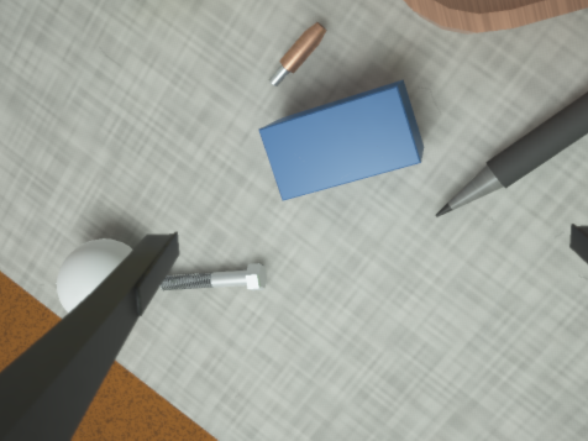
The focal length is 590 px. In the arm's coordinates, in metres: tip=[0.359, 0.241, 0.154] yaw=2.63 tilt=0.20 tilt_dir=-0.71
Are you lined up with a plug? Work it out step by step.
Plug: pixel (298, 52)
Going straight down, the gripper lands at: (401, 158)
Offset right in the picture ~ -0.050 m
Offset up in the picture ~ 0.043 m
Picture right, in the arm's axes = (cos(yaw), sin(yaw)) = (cos(2.63), sin(2.63)) = (-0.872, 0.490)
Picture up, in the arm's axes = (-sin(yaw), cos(yaw)) = (-0.490, -0.872)
Move = offset right * picture right + offset up * picture up = -0.050 * (-0.872, 0.490) + 0.043 * (-0.490, -0.872) = (0.023, -0.062) m
Goal = tip + move = (0.359, 0.241) + (0.023, -0.062) = (0.382, 0.179) m
Length of the move = sqrt(0.023**2 + (-0.062)**2) = 0.066 m
Lined up (within 0.02 m)? 0.066 >= 0.02, so no
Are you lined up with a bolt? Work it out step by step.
Bolt: pixel (219, 279)
Going straight down, the gripper lands at: (401, 158)
Offset right in the picture ~ -0.094 m
Offset up in the picture ~ -0.071 m
Picture right, in the arm's axes = (cos(yaw), sin(yaw)) = (cos(2.63), sin(2.63)) = (-0.872, 0.490)
Picture up, in the arm's axes = (-sin(yaw), cos(yaw)) = (-0.490, -0.872)
Move = offset right * picture right + offset up * picture up = -0.094 * (-0.872, 0.490) + (-0.071) * (-0.490, -0.872) = (0.117, 0.016) m
Goal = tip + move = (0.359, 0.241) + (0.117, 0.016) = (0.476, 0.257) m
Length of the move = sqrt(0.117**2 + 0.016**2) = 0.118 m
Lined up (within 0.02 m)? 0.118 >= 0.02, so no
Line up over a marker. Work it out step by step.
Marker: pixel (546, 141)
Going straight down, the gripper lands at: (401, 158)
Offset right in the picture ~ 0.060 m
Offset up in the picture ~ 0.004 m
Picture right, in the arm's axes = (cos(yaw), sin(yaw)) = (cos(2.63), sin(2.63)) = (-0.872, 0.490)
Picture up, in the arm's axes = (-sin(yaw), cos(yaw)) = (-0.490, -0.872)
Move = offset right * picture right + offset up * picture up = 0.060 * (-0.872, 0.490) + 0.004 * (-0.490, -0.872) = (-0.054, 0.026) m
Goal = tip + move = (0.359, 0.241) + (-0.054, 0.026) = (0.305, 0.267) m
Length of the move = sqrt((-0.054)**2 + 0.026**2) = 0.060 m
Already lined up (within 0.02 m)? 0.060 >= 0.02, so no
